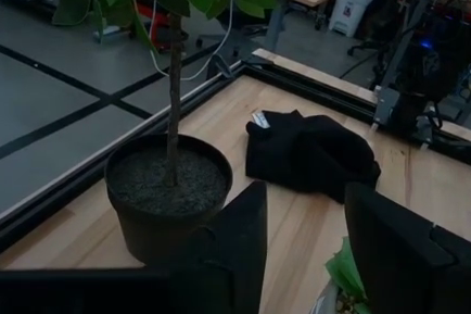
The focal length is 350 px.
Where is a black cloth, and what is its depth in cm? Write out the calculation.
Location: (308, 154)
Opposite edges: (301, 192), (322, 115)
Span in pixels = √((322 − 301)² + (192 − 115)²) = 80 px
Physical span ≈ 12.4 cm
Distance = focal length × physical span / span in pixels = 350 × 12.4 / 80 = 54.2 cm
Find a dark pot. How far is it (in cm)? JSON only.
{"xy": [156, 233], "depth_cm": 31.4}
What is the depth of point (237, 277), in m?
0.063
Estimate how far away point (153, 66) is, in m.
2.667
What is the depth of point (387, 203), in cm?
8.6
